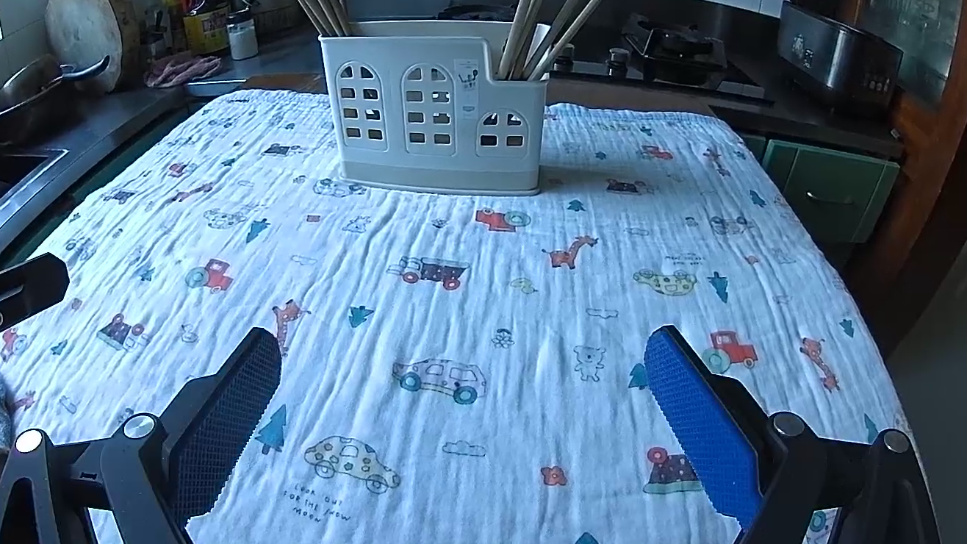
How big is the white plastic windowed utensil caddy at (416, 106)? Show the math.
True size ≈ 18.6 cm
Opposite edges: (331, 106), (544, 108)
Apparent size = √((544 − 331)² + (108 − 106)²) = 213 px
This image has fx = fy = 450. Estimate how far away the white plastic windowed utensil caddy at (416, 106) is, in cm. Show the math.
Distance from the camera = focal length × true size / apparent size = 450 × 18.6 / 213 = 39.3 cm
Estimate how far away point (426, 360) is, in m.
0.258
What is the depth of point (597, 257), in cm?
32.9
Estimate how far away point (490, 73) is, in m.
0.346
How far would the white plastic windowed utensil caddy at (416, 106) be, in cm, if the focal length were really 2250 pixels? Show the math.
Distance from the camera = focal length × true size / apparent size = 2250 × 18.6 / 213 = 196.5 cm
